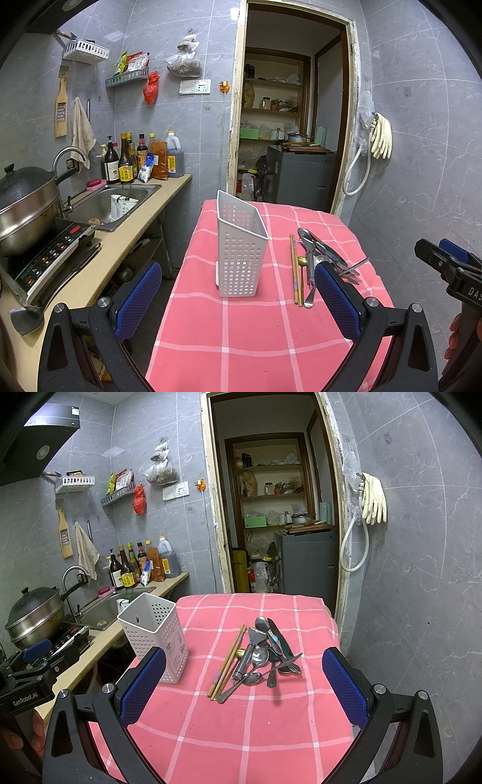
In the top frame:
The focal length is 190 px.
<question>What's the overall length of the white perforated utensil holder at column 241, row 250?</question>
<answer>approximately 18.4 centimeters</answer>
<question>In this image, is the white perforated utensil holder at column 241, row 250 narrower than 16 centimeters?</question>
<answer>yes</answer>
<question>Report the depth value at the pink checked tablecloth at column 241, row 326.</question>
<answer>approximately 26.4 centimeters</answer>
